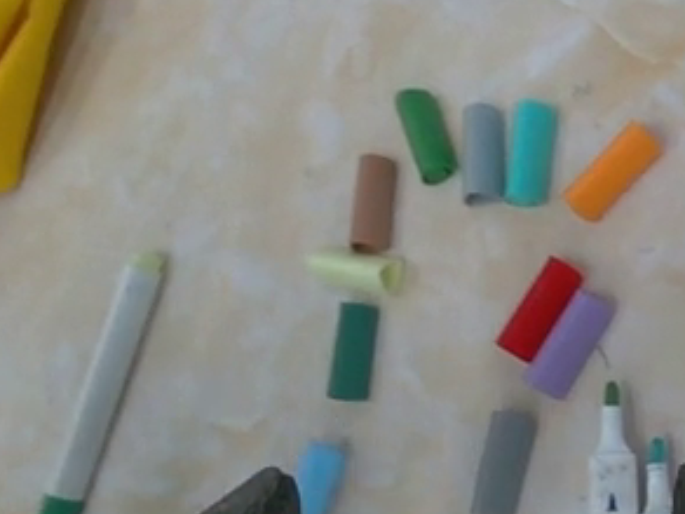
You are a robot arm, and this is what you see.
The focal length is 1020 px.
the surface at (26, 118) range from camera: 43.8 centimetres
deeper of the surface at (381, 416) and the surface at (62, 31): the surface at (62, 31)
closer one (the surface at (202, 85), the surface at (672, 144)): the surface at (672, 144)
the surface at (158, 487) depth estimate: 36.0 centimetres
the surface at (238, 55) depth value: 39.5 centimetres
